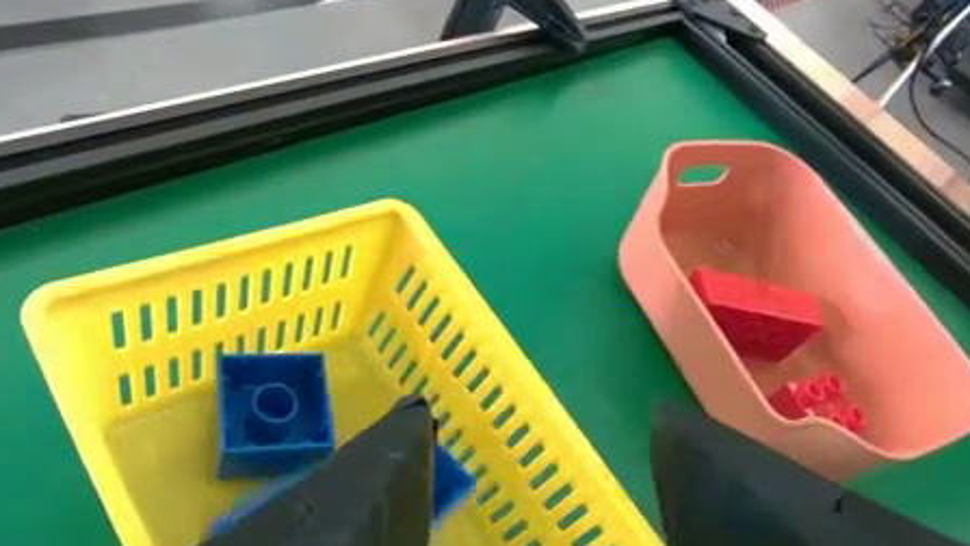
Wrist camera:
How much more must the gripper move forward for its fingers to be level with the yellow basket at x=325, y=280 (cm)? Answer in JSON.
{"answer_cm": 12}
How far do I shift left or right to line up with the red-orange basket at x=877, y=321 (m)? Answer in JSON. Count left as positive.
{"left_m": -0.17}
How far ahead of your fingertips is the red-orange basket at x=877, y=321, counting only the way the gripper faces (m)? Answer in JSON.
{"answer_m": 0.21}
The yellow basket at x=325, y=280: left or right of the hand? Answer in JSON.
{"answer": "left"}
